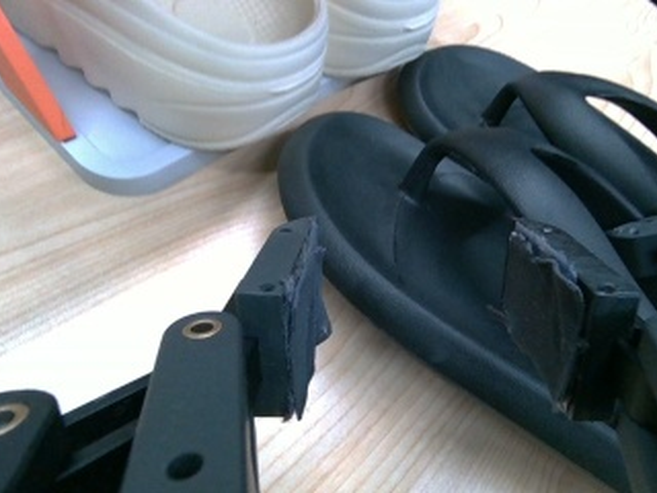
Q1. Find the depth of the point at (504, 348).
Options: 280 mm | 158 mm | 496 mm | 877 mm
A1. 158 mm

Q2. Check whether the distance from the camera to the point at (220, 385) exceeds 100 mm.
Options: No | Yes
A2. No

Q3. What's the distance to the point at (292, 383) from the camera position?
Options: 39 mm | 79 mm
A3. 79 mm

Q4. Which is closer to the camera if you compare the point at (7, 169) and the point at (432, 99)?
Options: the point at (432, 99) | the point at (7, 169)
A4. the point at (7, 169)

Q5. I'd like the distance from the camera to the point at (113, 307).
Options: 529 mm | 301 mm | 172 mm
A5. 172 mm

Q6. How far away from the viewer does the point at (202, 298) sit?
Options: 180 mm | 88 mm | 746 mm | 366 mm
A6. 180 mm

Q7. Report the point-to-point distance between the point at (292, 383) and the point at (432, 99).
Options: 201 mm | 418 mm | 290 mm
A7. 201 mm

